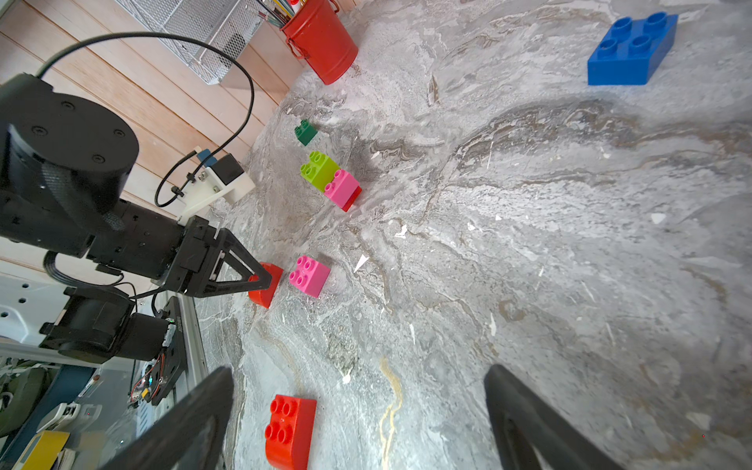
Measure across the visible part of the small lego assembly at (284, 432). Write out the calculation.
Real size ≈ 3.9 cm
Opposite edges: (265, 430), (311, 436)
Apparent size = √((311 − 265)² + (436 − 430)²) = 46 px
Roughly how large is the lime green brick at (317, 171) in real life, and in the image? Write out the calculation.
Real size ≈ 3.1 cm
Opposite edges: (310, 182), (328, 157)
Apparent size = √((328 − 310)² + (182 − 157)²) = 31 px
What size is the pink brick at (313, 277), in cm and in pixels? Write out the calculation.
Real size ≈ 3.4 cm
Opposite edges: (295, 269), (324, 283)
Apparent size = √((324 − 295)² + (283 − 269)²) = 32 px
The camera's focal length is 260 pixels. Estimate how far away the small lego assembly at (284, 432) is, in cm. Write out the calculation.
Distance from the camera = focal length × real size / apparent size = 260 × 3.9 / 46 = 22.0 cm
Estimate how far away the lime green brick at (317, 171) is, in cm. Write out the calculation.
Distance from the camera = focal length × real size / apparent size = 260 × 3.1 / 31 = 26.0 cm
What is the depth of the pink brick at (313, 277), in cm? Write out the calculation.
Distance from the camera = focal length × real size / apparent size = 260 × 3.4 / 32 = 27.6 cm
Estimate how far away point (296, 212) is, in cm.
38.8
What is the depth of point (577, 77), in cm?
20.3
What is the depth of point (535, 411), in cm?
7.0
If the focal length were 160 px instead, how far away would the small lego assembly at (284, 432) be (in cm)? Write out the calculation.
Distance from the camera = focal length × real size / apparent size = 160 × 3.9 / 46 = 13.6 cm
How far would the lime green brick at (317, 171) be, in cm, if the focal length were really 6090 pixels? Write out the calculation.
Distance from the camera = focal length × real size / apparent size = 6090 × 3.1 / 31 = 609.0 cm
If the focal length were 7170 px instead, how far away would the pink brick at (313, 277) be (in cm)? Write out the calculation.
Distance from the camera = focal length × real size / apparent size = 7170 × 3.4 / 32 = 761.8 cm
